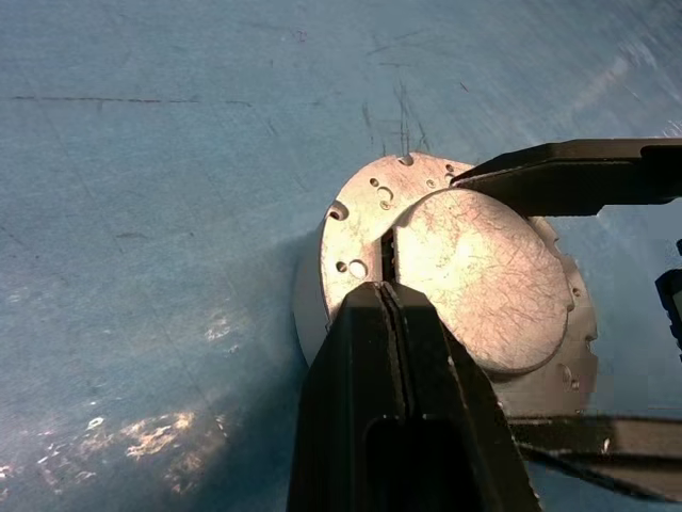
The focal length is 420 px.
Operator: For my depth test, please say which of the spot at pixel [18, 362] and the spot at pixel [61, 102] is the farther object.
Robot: The spot at pixel [61, 102]
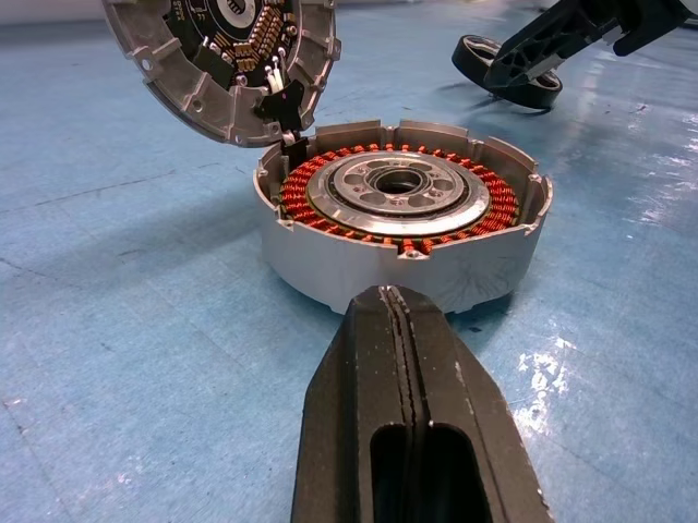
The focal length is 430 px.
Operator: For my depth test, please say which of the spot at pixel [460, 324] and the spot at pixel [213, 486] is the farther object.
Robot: The spot at pixel [460, 324]
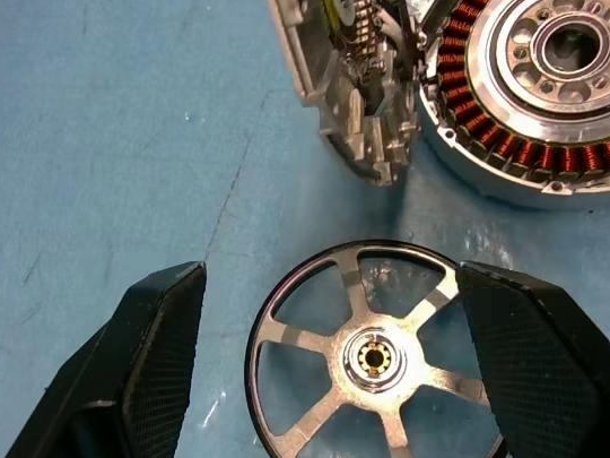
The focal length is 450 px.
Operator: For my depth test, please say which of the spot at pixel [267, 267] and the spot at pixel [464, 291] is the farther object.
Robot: The spot at pixel [267, 267]
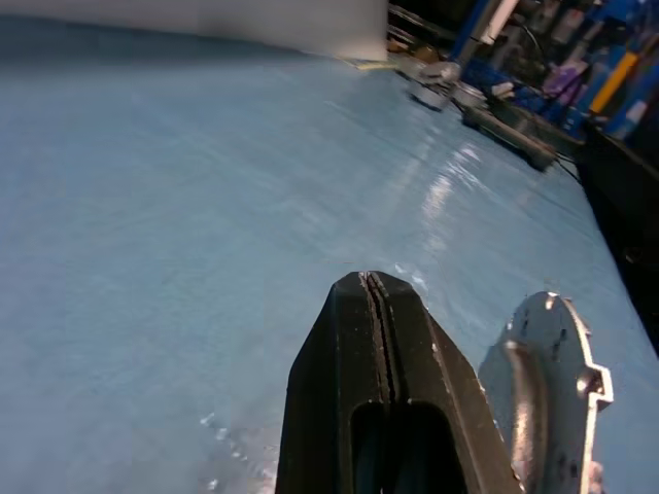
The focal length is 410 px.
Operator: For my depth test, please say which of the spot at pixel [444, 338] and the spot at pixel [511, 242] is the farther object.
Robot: The spot at pixel [511, 242]
